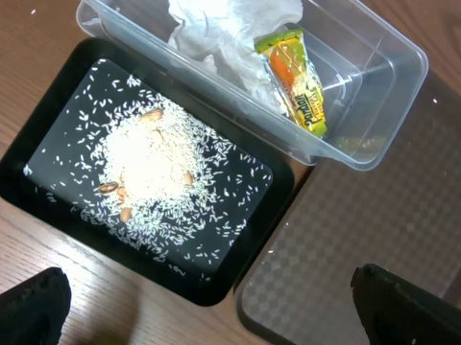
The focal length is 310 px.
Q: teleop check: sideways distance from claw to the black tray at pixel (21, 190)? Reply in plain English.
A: It comes to 20.0 cm to the left.
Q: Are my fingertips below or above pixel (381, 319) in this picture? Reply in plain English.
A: The fingertips appear above pixel (381, 319) in the picture.
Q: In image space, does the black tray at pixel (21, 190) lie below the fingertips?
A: No.
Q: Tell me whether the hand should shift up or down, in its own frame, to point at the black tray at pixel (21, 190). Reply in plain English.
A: In gripper coordinates, pointing straight at the black tray at pixel (21, 190) requires the gripper to move down.
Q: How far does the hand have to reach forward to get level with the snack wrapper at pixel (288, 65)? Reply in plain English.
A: 28.5 cm in the pointing direction.
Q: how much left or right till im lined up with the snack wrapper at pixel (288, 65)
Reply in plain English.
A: For the snack wrapper at pixel (288, 65): 8.7 cm to the right.
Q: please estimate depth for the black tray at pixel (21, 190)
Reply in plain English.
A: 33.2 cm or so.
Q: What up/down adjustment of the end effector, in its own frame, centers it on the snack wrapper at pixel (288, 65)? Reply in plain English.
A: Move 2.8 cm up.
